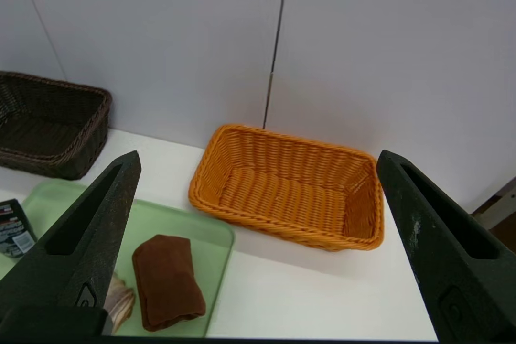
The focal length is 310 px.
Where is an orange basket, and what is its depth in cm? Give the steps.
Position in the image: (276, 225)
Endpoints: (196, 168), (383, 209)
Size in pixels = sqrt((383 - 196)**2 + (209 - 168)**2) = 191 px
True size ~ 29.9 cm
Depth = focal length * true size / size in pixels = 310 * 29.9 / 191 = 48.5 cm
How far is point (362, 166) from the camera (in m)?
0.547
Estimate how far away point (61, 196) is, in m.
0.567
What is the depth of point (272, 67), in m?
0.479
